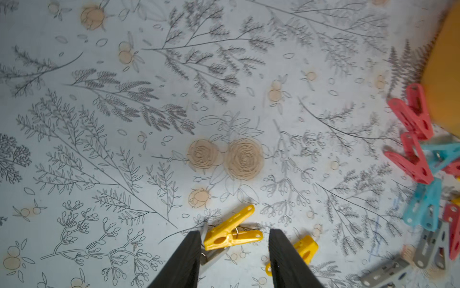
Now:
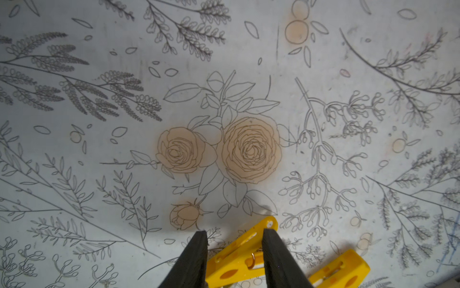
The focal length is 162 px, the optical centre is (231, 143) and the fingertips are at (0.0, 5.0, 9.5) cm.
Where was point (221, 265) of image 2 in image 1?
[215, 234]
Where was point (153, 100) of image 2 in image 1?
[191, 122]
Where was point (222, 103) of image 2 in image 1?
[230, 128]
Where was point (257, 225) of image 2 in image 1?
[243, 209]
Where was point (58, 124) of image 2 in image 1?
[133, 130]
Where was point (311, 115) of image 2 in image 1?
[282, 141]
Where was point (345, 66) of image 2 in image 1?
[301, 115]
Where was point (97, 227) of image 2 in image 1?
[139, 199]
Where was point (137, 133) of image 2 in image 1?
[178, 140]
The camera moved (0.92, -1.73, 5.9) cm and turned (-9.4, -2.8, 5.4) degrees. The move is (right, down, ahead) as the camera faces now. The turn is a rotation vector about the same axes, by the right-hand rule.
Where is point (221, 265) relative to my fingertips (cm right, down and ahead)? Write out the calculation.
In image 1: (215, 234)
Lens distortion: small
Without the rotation = (215, 234) rotated by (9.4, 2.8, -5.4) degrees = (231, 202)
Shift in y = 202 − 265 = -63 px
Pixels from centre = 202 − 143 = 59 px
Depth = (focal length × move down − pixels from centre × move ahead) ÷ shift = (162 × (-1.73) − 59 × 5.9) ÷ (-63) = (-280.26 − 348.1) ÷ (-63) = -628.36 ÷ (-63) = 10.0 cm
Right of the camera ≈ -0.6 cm
Down from the camera ≈ 7.0 cm
Offset = (right, down, depth) − fingertips = (-0.6, 7.0, 10.0) − (0.0, 5.0, 9.5) = (-0.6, 2.0, 0.5) cm
Between the fingers? no
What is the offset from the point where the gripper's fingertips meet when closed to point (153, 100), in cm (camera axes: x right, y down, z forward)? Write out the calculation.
In image 1: (191, 122)
Lens distortion: small
Without the rotation = (191, 122) rotated by (9.4, 2.8, -5.4) degrees = (195, 98)
Shift in x = 195 − 153 = 42 px
Pixels from centre = 195 − 231 = -36 px
Depth = (focal length × move right − pixels from centre × move ahead) ÷ shift = (162 × 0.92 − (-36) × 5.9) ÷ 42 = (149.04 − (-212.4)) ÷ 42 = 361.44 ÷ 42 = 8.6 cm
Right of the camera = (x − centre x) × depth ÷ focal length = (153 − 231) × 8.6 ÷ 162 = -4.1 cm
Down from the camera = (y − centre y) × depth ÷ focal length = (100 − 143) × 8.6 ÷ 162 = -2.3 cm
Offset = (right, down, depth) − fingertips = (-4.1, -2.3, 8.6) − (0.0, 5.0, 9.5) = (-4.1, -7.3, -0.9) cm
Between the fingers? no
